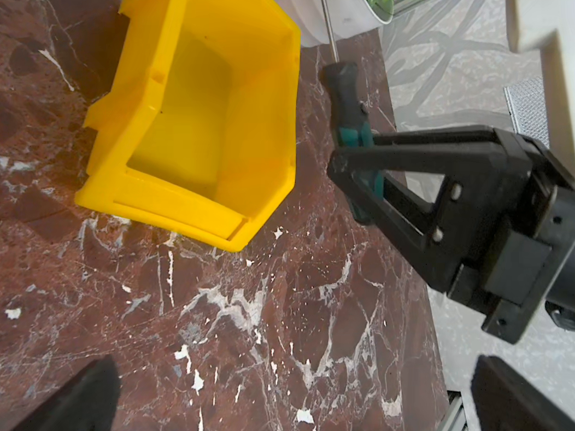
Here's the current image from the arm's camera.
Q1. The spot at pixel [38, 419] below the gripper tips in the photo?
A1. Yes.

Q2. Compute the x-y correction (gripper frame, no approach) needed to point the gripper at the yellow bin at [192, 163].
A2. Left 81 millimeters, down 42 millimeters.

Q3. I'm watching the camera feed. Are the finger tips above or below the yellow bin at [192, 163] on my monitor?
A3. Below.

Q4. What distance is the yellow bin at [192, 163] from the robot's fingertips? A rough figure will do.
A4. Approximately 224 millimeters.

